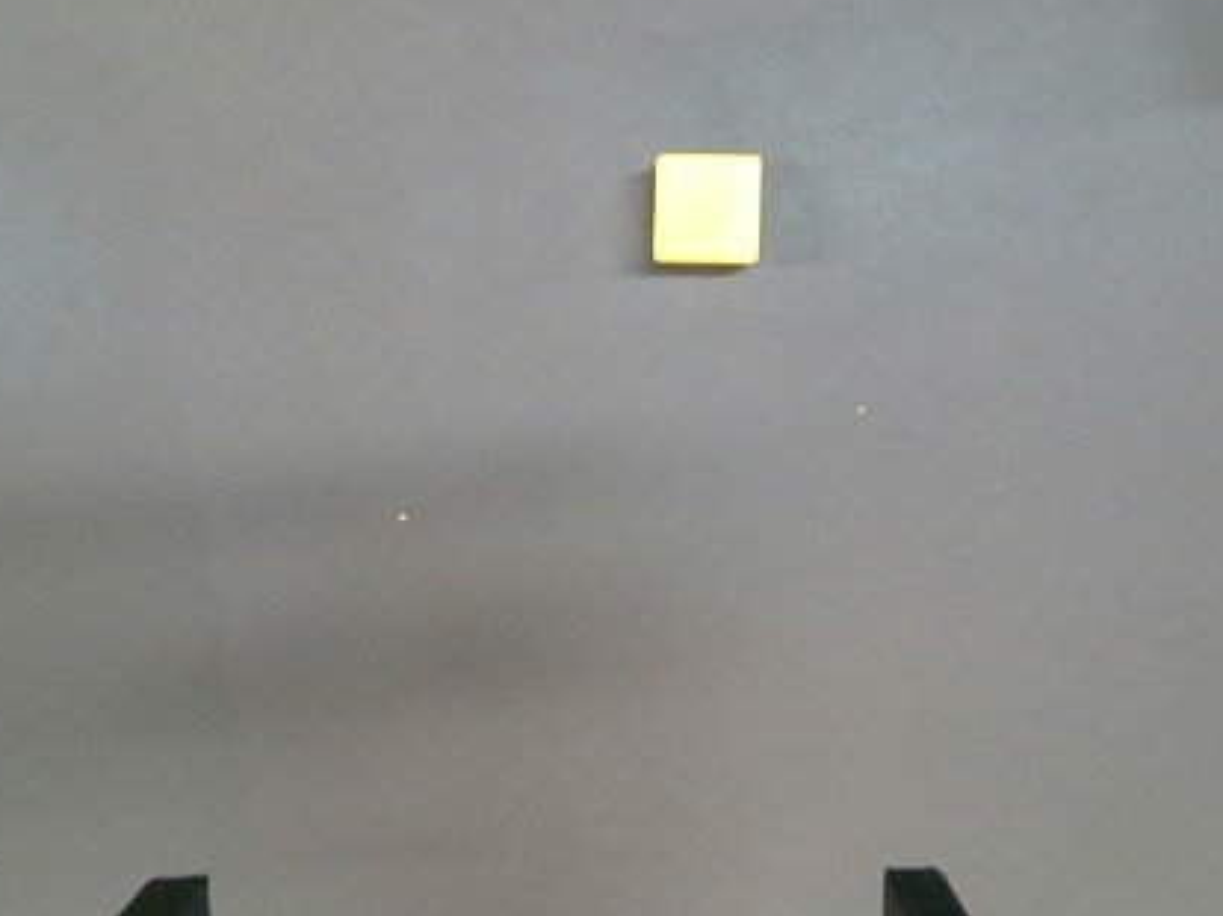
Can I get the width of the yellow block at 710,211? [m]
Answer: Roughly 0.052m
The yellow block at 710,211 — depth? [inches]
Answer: Roughly 21.0in
